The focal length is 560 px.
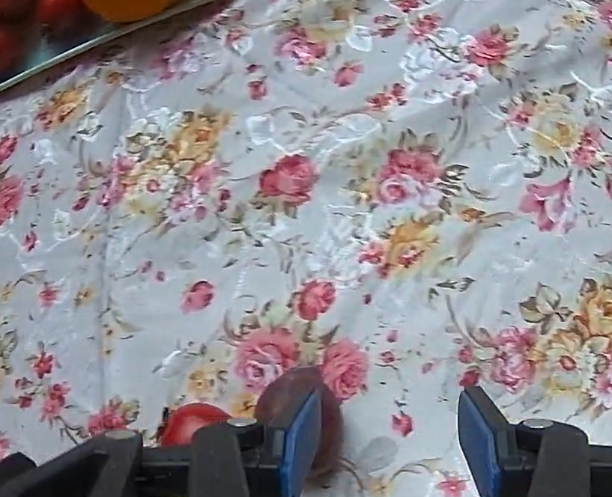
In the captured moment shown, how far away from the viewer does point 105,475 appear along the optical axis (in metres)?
0.077

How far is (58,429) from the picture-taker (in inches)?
9.16

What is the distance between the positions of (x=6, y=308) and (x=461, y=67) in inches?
9.85

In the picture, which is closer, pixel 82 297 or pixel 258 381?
pixel 258 381

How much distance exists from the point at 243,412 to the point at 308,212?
0.089 m

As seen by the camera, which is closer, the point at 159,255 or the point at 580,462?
the point at 580,462

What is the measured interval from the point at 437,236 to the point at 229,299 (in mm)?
91

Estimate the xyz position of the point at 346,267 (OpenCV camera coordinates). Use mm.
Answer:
(17, 8, 231)

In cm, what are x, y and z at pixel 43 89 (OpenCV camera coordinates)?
(-15.1, -8.9, 28.3)

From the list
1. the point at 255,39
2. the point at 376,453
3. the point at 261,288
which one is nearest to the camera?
the point at 376,453

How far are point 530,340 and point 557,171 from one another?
7.6 cm

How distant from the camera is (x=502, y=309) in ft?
0.714

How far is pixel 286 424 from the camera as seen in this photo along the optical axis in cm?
10.5

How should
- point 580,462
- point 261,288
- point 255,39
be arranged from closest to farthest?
1. point 580,462
2. point 261,288
3. point 255,39

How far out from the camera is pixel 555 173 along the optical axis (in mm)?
228

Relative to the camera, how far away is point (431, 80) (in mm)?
246

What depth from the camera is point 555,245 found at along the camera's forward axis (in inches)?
8.68

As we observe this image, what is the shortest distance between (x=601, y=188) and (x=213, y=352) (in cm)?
18.4

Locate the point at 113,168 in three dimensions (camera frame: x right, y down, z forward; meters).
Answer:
(-0.094, -0.038, 0.259)

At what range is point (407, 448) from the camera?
0.210 m

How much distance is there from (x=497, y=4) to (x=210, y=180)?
0.167 metres

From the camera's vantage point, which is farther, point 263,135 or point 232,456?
point 263,135

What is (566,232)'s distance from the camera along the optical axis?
8.70 inches
